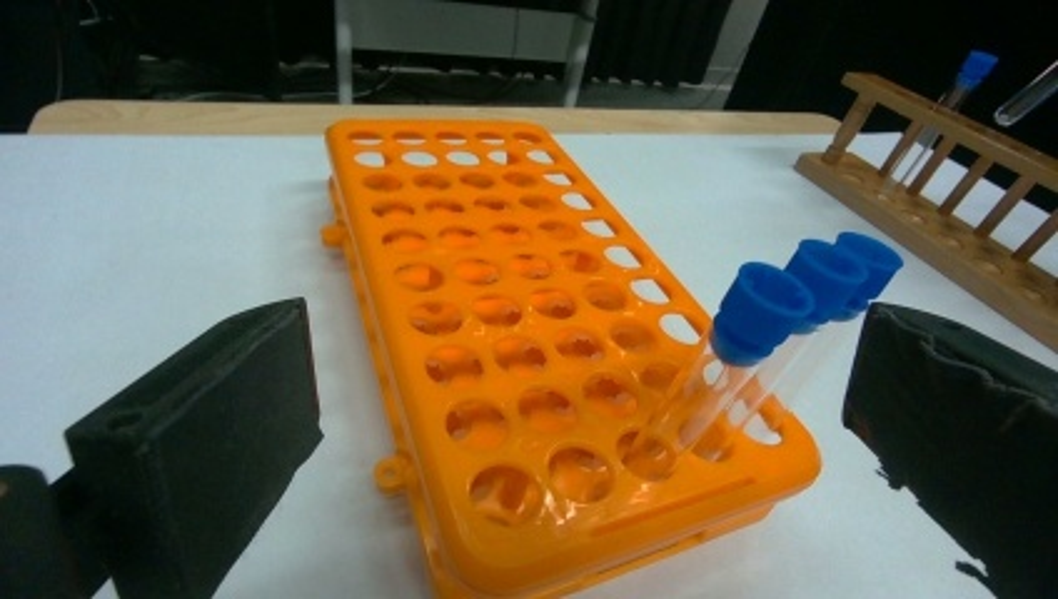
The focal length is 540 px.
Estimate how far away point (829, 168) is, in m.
0.454
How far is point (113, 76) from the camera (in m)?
1.450
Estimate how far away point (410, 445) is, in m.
0.156
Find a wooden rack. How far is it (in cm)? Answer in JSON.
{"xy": [994, 268], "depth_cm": 37.4}
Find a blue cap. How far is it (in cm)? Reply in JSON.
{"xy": [764, 305], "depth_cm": 10.8}
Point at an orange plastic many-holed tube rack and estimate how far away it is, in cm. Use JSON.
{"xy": [535, 323], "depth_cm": 19.1}
